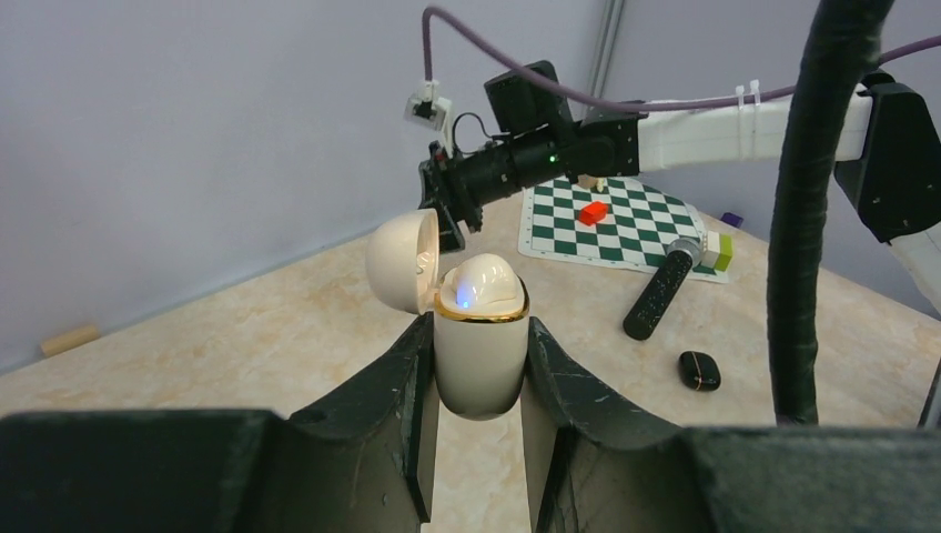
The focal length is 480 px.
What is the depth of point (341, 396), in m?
0.085
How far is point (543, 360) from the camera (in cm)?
10.4
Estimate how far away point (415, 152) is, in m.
0.800
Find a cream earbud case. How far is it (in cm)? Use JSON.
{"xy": [479, 360], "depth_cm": 10.5}
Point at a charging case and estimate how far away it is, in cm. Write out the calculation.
Location: (700, 371)
Opposite edges: (678, 371), (719, 371)
Span in pixels = 719 - 678 = 41 px
Physical span ≈ 4.7 cm
Distance = focal length × physical span / span in pixels = 480 × 4.7 / 41 = 55.0 cm
